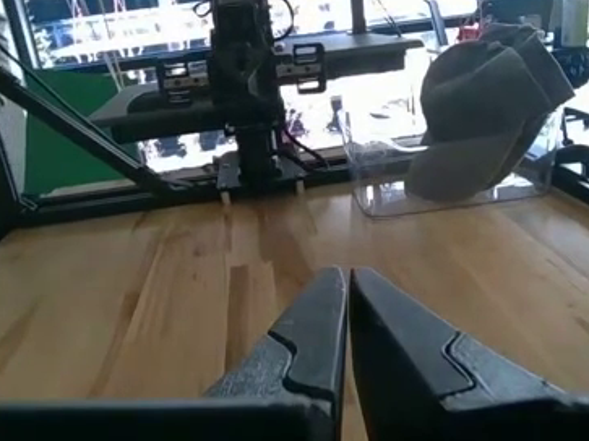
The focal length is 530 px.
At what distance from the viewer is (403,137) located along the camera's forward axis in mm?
643

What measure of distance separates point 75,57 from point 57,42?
0.15 m

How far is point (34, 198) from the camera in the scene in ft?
2.64

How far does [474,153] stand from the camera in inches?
23.59

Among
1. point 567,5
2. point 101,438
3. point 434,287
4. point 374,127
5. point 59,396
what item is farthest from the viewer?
point 567,5

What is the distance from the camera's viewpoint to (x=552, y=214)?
58.0 cm

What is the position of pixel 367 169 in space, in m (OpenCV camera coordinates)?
(0.089, -0.062, 0.635)

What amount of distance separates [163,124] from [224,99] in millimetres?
660

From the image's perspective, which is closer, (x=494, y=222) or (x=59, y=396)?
(x=59, y=396)

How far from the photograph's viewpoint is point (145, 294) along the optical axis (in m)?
0.53

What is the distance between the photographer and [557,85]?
1.862 feet

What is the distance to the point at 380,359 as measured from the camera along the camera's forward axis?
0.262 feet

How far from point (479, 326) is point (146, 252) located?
38.9 centimetres

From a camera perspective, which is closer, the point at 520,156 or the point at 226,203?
the point at 520,156

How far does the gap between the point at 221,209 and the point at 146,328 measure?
0.29m

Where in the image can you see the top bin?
[378,179]

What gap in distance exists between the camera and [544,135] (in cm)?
61.5

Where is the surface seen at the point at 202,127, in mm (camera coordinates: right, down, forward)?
(-127, -129, 721)
